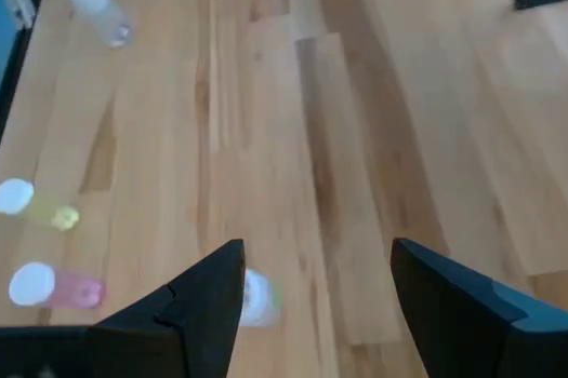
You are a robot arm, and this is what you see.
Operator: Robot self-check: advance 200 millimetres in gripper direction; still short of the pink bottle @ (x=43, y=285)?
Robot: no
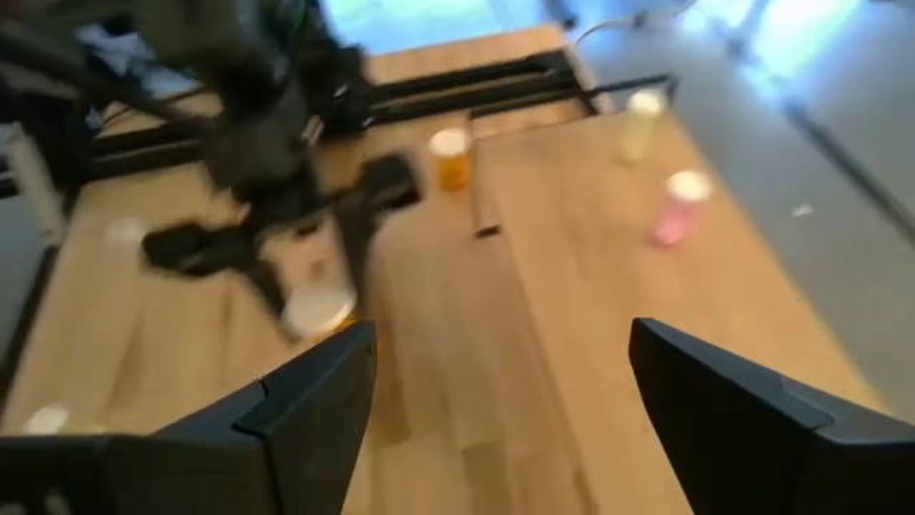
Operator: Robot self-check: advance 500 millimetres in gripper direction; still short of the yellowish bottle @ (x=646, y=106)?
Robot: no
